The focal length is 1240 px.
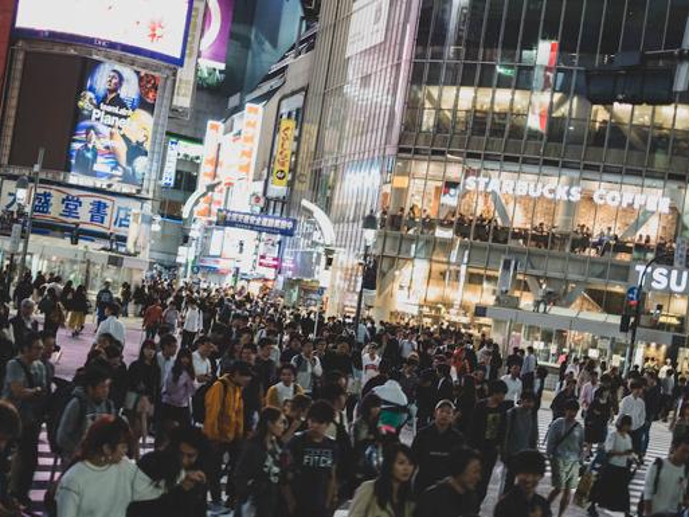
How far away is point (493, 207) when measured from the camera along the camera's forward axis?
198 feet

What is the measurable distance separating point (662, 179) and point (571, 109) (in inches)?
212

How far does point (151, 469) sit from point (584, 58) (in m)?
54.8

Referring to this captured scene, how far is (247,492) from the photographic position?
9488mm

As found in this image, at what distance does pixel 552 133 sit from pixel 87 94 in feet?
89.7

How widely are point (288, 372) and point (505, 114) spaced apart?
159 ft

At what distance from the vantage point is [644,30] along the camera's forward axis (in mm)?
58479

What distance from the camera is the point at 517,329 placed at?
53391 mm

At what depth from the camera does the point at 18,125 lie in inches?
2895

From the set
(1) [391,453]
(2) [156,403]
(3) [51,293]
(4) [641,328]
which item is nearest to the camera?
(1) [391,453]

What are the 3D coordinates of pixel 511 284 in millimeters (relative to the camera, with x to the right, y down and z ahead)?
(7188, 1102, 53731)

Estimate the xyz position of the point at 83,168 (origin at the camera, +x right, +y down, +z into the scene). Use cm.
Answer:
(-1495, -516, 7099)

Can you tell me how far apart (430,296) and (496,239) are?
437cm

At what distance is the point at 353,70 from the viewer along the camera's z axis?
7502 cm

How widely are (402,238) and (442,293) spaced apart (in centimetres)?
352

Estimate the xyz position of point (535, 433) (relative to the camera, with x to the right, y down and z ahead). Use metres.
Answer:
(2.17, 1.99, 14.18)

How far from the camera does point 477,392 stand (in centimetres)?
1699

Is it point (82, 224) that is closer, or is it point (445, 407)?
point (445, 407)

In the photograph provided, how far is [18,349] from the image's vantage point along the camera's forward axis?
51.7ft

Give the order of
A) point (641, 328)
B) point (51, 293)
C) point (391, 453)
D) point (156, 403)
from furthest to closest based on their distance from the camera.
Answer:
point (641, 328) > point (51, 293) > point (156, 403) > point (391, 453)

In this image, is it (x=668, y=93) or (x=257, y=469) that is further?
(x=668, y=93)

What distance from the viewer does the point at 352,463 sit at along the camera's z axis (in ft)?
36.0

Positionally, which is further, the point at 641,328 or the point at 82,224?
the point at 82,224
